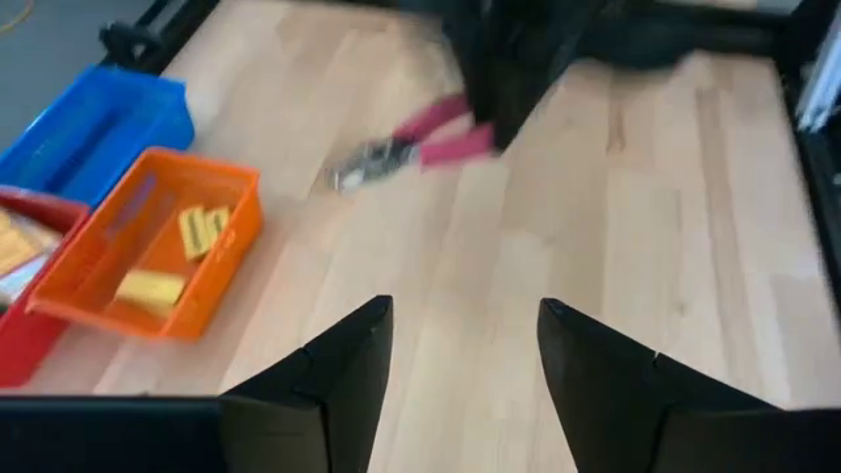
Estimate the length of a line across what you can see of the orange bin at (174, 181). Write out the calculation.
Real size: about 11.8 cm
Edges: (95, 212), (226, 285)
Size in pixels = sqrt((226 - 95)^2 + (285 - 212)^2) = 150 px
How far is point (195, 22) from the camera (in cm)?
55.4
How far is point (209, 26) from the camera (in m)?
0.559
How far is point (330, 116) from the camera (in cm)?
47.3
